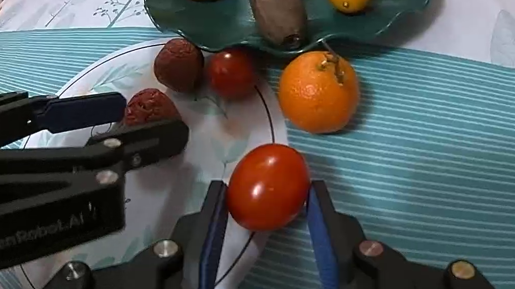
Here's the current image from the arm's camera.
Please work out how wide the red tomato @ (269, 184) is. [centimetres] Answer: approx. 2.9 centimetres
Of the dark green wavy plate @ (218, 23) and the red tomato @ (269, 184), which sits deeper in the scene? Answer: the dark green wavy plate
